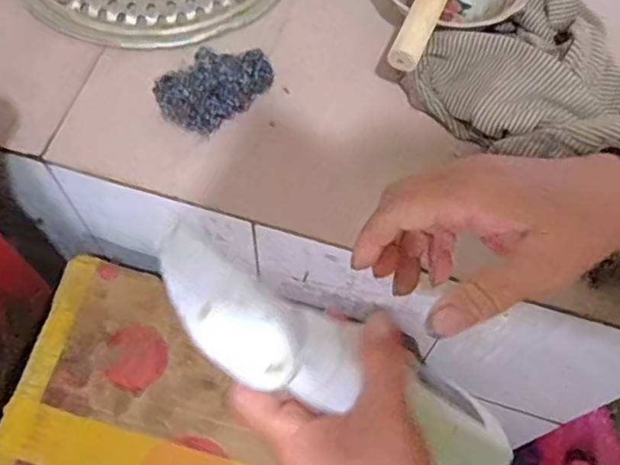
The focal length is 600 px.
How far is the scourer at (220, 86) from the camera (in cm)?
53.6
